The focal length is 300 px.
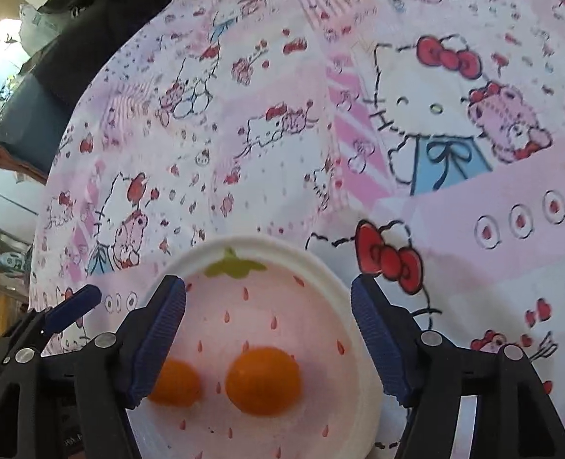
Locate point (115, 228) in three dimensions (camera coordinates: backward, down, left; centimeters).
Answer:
(-28.4, 0.2, 17.5)

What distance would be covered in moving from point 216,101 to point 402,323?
0.957 ft

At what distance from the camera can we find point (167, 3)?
754 mm

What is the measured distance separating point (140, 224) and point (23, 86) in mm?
453

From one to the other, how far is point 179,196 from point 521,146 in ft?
0.89

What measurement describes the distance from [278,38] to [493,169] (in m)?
0.26

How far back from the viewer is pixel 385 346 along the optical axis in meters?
0.08

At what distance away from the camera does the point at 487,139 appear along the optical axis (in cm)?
14.3

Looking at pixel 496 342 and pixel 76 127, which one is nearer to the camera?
pixel 496 342

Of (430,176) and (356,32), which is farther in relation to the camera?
(356,32)

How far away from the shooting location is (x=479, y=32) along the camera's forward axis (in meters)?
0.16

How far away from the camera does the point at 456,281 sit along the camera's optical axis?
135 millimetres

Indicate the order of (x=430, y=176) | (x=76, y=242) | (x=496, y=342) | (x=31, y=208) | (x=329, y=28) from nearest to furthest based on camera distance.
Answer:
(x=496, y=342)
(x=430, y=176)
(x=329, y=28)
(x=76, y=242)
(x=31, y=208)

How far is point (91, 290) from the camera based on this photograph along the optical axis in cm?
20.7

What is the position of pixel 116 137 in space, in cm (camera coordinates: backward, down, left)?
(-36.3, -12.6, 23.1)

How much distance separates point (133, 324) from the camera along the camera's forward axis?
8.3cm

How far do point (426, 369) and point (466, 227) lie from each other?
0.10 m

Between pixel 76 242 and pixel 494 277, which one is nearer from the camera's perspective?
pixel 494 277

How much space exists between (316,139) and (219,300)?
0.458ft

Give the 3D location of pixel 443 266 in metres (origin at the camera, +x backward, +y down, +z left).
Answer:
(-0.139, 0.020, -0.082)

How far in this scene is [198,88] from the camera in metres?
0.33

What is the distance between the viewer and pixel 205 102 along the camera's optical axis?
12.10 inches

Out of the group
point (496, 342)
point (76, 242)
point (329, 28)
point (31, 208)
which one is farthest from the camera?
point (31, 208)
